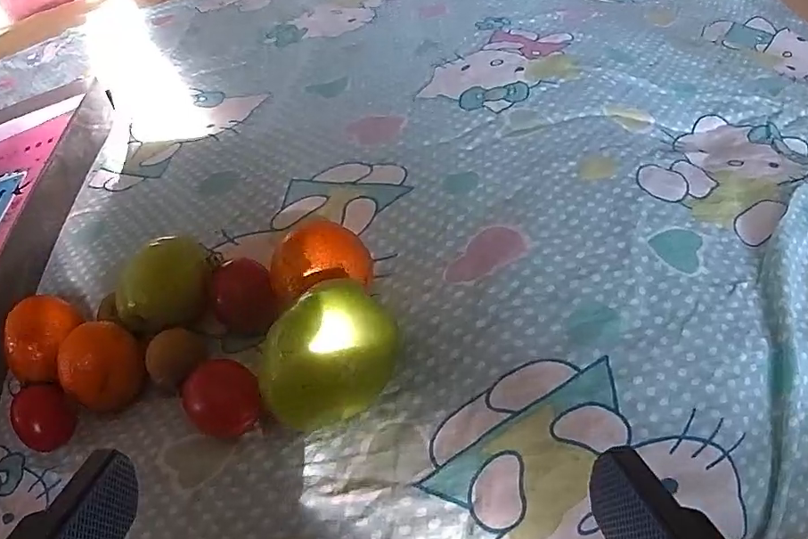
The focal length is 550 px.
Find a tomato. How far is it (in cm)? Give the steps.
Pixel: (221, 397)
Endpoints: (193, 369), (252, 428)
Apparent span = sqrt((252 - 193)**2 + (428 - 369)**2) = 83 px
Physical span ~ 3.0 cm
Distance from the camera = focal length * physical span / apparent span = 550 * 3.0 / 83 = 19.9 cm
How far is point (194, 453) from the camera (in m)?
0.191
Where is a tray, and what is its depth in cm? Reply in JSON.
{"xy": [52, 204], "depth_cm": 29.1}
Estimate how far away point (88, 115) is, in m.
0.335
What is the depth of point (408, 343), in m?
0.202
